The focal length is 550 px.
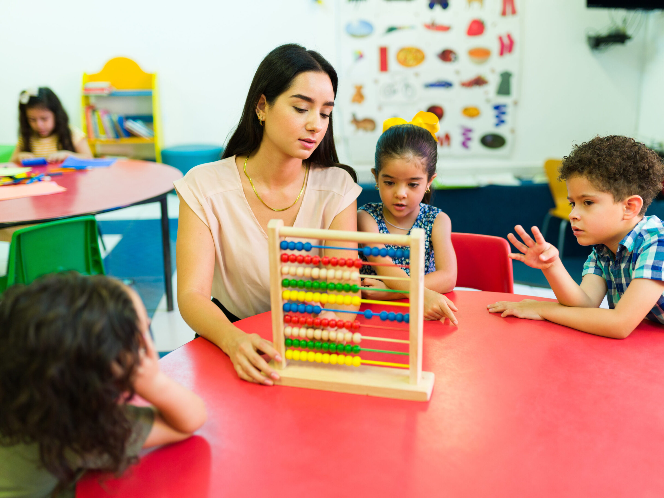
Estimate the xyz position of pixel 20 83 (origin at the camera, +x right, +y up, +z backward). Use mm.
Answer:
(-3447, 1830, -6177)

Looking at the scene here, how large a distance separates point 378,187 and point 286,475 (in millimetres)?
1321

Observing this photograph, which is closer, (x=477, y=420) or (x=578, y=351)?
(x=477, y=420)

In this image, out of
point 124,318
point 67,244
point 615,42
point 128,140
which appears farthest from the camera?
point 128,140

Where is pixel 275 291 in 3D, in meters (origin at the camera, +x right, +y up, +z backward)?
(-0.12, -0.09, -1.19)

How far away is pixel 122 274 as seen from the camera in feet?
14.0

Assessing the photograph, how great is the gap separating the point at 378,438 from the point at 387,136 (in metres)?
1.27

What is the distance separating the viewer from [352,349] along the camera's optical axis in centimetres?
120

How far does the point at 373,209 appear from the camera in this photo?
83.8 inches

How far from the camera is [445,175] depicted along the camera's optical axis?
5243 millimetres

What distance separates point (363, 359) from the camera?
52.0 inches

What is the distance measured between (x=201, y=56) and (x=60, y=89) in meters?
1.63

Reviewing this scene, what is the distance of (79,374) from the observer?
795mm

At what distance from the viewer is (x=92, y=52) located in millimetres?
6156

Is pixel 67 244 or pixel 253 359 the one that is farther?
pixel 67 244

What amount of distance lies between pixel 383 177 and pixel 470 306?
0.63 m

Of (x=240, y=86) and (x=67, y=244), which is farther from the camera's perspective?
(x=240, y=86)

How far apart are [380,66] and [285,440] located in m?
4.67

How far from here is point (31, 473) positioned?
916mm

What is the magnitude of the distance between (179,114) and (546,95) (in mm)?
3942

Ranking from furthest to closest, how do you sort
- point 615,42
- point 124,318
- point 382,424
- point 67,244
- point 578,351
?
point 615,42
point 67,244
point 578,351
point 382,424
point 124,318

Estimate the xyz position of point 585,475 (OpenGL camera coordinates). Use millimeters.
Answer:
(420, -375, -899)

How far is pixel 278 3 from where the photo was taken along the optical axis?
585 centimetres
